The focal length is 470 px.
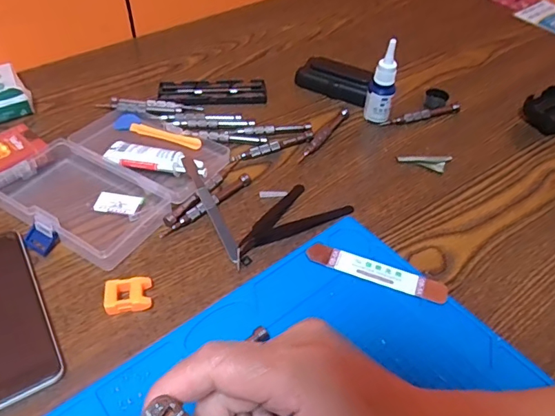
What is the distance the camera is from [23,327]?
343 millimetres

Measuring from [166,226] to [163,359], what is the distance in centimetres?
12.7

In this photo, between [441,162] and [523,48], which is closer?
[441,162]

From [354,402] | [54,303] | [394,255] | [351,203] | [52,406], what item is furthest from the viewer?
[351,203]

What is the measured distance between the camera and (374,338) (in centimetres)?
35.3

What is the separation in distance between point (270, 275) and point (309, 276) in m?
0.03

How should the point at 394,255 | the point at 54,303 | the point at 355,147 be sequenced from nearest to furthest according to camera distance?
the point at 54,303 → the point at 394,255 → the point at 355,147

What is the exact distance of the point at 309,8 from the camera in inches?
29.53

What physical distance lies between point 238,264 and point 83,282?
4.98 inches

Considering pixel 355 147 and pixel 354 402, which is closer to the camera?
pixel 354 402

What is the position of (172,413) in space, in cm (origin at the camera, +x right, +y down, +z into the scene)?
(-4.3, 8.3, 18.9)

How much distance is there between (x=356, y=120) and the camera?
1.777 feet

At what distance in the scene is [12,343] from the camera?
33.5 centimetres

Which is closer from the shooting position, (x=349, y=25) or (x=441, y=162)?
(x=441, y=162)

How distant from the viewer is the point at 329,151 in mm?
501

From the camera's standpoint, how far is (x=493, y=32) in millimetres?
717

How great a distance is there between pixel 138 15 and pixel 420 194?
1053 mm

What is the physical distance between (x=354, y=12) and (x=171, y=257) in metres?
0.55

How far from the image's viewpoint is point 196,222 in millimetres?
427

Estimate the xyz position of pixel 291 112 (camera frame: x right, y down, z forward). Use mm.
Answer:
(16, -113, 554)

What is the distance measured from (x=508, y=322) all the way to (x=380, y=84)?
0.28 m

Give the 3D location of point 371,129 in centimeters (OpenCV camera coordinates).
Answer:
(10.8, -8.9, 53.2)

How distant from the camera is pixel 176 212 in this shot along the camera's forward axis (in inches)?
16.80
